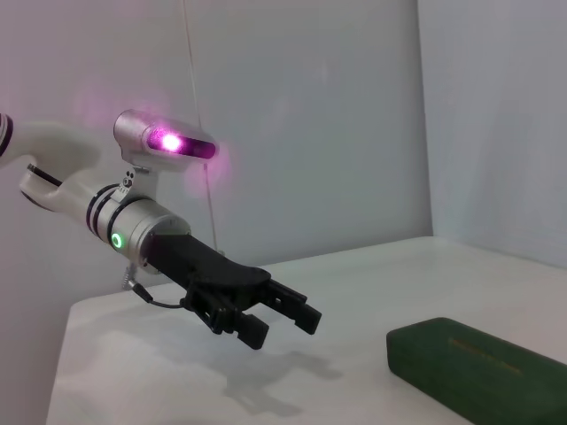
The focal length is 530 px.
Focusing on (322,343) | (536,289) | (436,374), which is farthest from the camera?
(536,289)

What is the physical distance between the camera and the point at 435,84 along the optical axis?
0.85 m

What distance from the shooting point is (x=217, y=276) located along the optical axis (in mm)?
416

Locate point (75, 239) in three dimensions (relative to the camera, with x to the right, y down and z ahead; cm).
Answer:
(-29.5, 3.5, 74.6)

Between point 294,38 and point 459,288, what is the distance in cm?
43.6

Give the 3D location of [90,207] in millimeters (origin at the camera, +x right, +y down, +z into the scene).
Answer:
(-177, -6, 481)

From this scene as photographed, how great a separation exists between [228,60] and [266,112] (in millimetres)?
94

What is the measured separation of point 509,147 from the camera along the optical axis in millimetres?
724

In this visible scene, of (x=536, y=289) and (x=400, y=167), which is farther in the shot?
(x=400, y=167)

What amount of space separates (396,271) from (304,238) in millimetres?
182

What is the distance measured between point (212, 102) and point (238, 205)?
160 mm

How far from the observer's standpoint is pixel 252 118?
0.81 metres

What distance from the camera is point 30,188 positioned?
0.51 meters

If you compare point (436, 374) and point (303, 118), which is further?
point (303, 118)

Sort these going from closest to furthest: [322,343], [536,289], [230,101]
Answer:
[322,343] < [536,289] < [230,101]

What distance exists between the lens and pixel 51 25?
27.38 inches

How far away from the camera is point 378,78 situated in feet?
2.87

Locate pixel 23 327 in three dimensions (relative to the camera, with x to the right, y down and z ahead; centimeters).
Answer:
(-36.3, 15.5, 74.0)

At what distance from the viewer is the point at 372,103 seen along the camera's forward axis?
0.88m

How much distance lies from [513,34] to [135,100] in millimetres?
503

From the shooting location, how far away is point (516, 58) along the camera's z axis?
68.5cm

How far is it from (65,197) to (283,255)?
16.79 inches

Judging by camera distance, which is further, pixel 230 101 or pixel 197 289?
pixel 230 101
